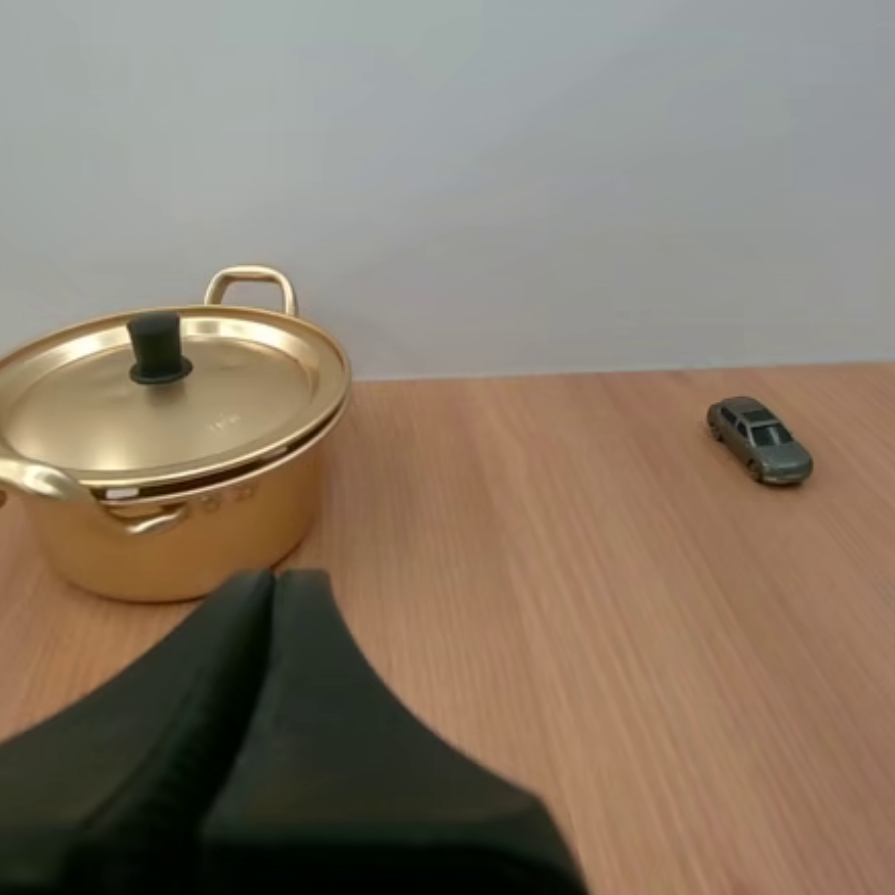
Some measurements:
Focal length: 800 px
- Measured against the small grey toy car at (752, 434), does the black knob at (154, 332) sit left or right in the frame?
a) left b) right
- a
- Does the pot at (154, 436) need to be pushed right or left to be horizontally centred in the photo?
a) left b) right
- b
- Relative to the lid at (191, 393), tell me if the small grey toy car at (752, 434) is right or left in the image.
a) left b) right
- b
